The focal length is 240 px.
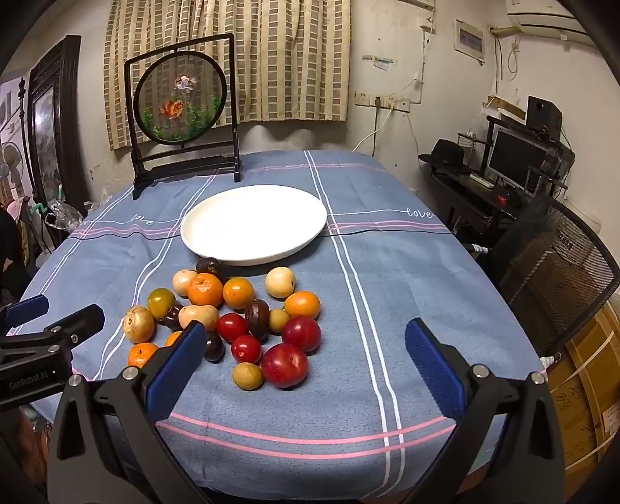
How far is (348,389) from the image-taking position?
0.640ft

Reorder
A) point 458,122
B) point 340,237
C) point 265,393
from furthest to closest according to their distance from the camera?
1. point 458,122
2. point 340,237
3. point 265,393

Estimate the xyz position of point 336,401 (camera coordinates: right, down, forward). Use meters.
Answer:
(0.027, 0.133, 0.183)

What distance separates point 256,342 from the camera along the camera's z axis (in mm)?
218

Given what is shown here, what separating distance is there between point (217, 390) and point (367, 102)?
4.632 feet

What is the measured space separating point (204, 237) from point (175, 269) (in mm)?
81

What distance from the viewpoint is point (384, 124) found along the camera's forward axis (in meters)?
1.19

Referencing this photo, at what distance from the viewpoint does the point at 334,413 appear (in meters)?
0.17

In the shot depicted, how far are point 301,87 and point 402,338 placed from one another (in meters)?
1.15

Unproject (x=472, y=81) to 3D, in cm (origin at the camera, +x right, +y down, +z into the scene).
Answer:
(106.6, -110.9, 94.6)

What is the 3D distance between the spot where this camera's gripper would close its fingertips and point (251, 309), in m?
0.12

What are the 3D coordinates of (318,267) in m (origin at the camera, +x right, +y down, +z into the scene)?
(0.016, 0.020, 0.338)

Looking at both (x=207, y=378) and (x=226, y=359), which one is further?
(x=226, y=359)

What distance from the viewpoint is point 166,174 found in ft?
2.08

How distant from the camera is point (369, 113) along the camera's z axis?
1150 millimetres

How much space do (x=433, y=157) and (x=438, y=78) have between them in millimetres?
545

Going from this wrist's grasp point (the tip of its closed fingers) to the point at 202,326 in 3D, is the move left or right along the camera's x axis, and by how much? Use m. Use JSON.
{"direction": "left", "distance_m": 0.051}

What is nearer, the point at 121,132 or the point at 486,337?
the point at 486,337

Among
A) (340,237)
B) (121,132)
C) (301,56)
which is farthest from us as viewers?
(121,132)

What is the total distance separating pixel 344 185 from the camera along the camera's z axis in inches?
21.95

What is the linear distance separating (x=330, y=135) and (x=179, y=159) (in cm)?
89.2

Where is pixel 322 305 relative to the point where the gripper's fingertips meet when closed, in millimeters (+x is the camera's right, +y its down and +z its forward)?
(17, 26, 152)

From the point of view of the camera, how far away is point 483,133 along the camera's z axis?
1086mm

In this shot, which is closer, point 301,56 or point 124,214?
point 124,214

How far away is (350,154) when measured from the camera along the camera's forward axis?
2.539 ft

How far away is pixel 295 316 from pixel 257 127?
1.23 metres

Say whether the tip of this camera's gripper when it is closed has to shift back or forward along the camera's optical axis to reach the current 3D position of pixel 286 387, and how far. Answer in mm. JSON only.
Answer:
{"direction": "forward", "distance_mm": 59}
